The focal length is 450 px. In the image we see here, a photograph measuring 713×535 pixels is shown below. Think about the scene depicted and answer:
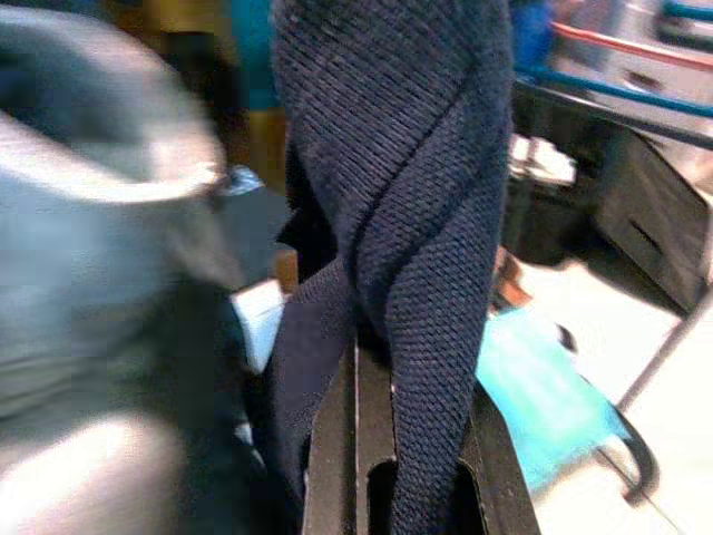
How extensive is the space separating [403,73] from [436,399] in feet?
0.153

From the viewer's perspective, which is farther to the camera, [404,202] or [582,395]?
[582,395]

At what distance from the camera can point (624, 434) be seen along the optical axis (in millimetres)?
752

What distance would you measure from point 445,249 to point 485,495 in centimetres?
3.4

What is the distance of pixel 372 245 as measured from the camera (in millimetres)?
69

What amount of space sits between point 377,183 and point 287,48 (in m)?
0.024

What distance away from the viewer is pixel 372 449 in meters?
0.064

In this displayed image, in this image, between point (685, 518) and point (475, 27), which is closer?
point (475, 27)

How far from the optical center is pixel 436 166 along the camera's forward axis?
6.5 centimetres

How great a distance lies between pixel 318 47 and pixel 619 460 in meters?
0.986

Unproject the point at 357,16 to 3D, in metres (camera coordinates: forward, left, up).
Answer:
(0.064, 0.000, 0.035)

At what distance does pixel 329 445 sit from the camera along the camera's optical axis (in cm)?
6.5

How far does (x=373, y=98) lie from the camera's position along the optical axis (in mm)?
61

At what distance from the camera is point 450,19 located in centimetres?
6.1

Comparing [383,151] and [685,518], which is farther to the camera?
[685,518]

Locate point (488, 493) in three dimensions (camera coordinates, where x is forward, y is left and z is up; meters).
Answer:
(0.060, -0.018, -0.031)

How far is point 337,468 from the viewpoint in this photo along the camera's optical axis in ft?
0.205
